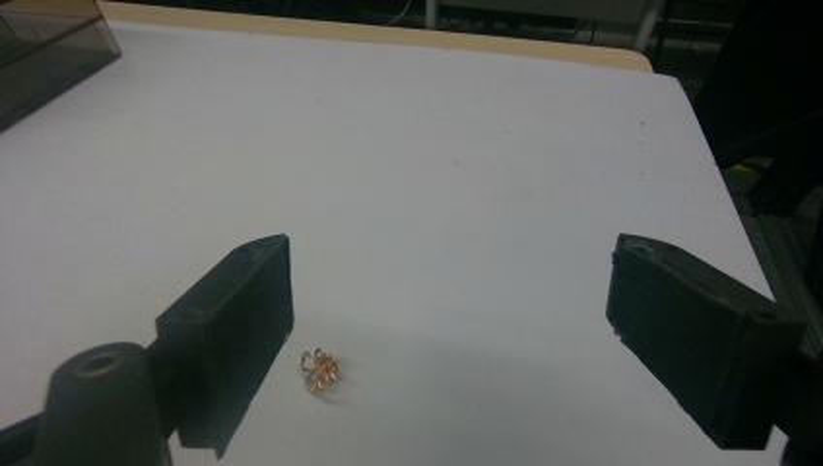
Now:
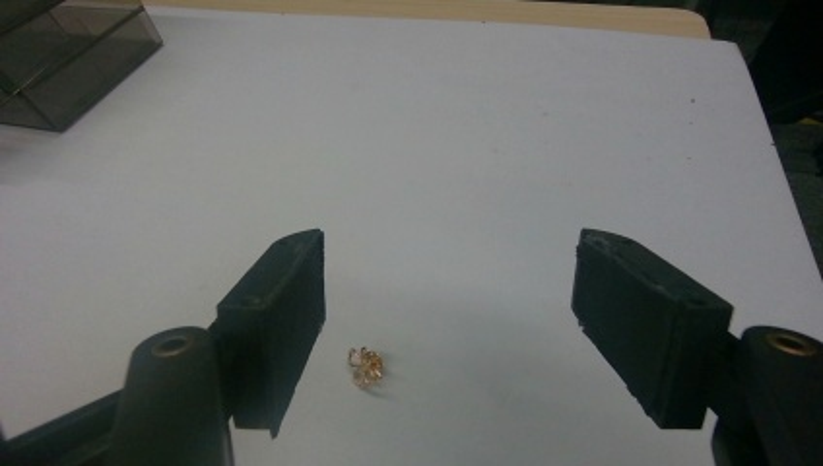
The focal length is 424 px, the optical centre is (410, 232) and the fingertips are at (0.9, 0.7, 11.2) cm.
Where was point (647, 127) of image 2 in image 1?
[603, 146]
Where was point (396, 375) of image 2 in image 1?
[356, 381]
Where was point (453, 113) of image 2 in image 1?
[417, 129]
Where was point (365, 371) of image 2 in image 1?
[319, 376]
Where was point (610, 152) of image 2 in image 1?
[571, 168]
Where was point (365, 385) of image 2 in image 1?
[319, 390]
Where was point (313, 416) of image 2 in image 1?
[260, 426]
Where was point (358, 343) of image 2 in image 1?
[312, 345]
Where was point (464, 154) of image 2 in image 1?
[429, 167]
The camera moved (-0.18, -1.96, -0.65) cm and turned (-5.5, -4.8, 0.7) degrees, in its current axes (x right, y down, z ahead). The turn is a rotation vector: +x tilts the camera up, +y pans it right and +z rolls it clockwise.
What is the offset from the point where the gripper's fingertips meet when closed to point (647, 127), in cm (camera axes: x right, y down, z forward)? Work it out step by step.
In image 1: (603, 146)
Lens distortion: small
With the camera's turn undone = (603, 146) rotated by (5.5, 4.8, -0.7) degrees = (652, 95)
Disparity in y = 95 − 127 = -32 px
Pixels from centre = 95 − 232 = -137 px
Depth = (focal length × move down − pixels from centre × move ahead) / disparity = (424 × (-1.96) − (-137) × (-0.65)) / (-32) = (-831.04 − 89.05) / (-32) = -920.09 / (-32) = 28.8 cm
Right of the camera = (x − centre x) × depth / focal length = (647 − 410) × 28.8 / 424 = 16.1 cm
Down from the camera = (y − centre y) × depth / focal length = (127 − 232) × 28.8 / 424 = -7.1 cm
From the fingertips = (right, down, depth) − fingertips = (16.1, -7.1, 28.8) − (0.9, 0.7, 11.2) = (15.2, -7.8, 17.6) cm
If I closed now, would that point be between the fingertips? no
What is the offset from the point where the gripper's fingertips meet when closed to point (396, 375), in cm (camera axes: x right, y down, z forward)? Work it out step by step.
In image 1: (356, 381)
Lens distortion: small
With the camera's turn undone = (356, 381) rotated by (5.5, 4.8, -0.7) degrees = (394, 336)
Disparity in y = 336 − 375 = -39 px
Pixels from centre = 336 − 232 = 104 px
Depth = (focal length × move down − pixels from centre × move ahead) / disparity = (424 × (-1.96) − 104 × (-0.65)) / (-39) = (-831.04 − (-67.6)) / (-39) = -763.44 / (-39) = 19.6 cm
Right of the camera = (x − centre x) × depth / focal length = (396 − 410) × 19.6 / 424 = -0.6 cm
Down from the camera = (y − centre y) × depth / focal length = (375 − 232) × 19.6 / 424 = 6.6 cm
From the fingertips = (right, down, depth) − fingertips = (-0.6, 6.6, 19.6) − (0.9, 0.7, 11.2) = (-1.5, 5.9, 8.4) cm
If I closed now, would that point be between the fingertips? no
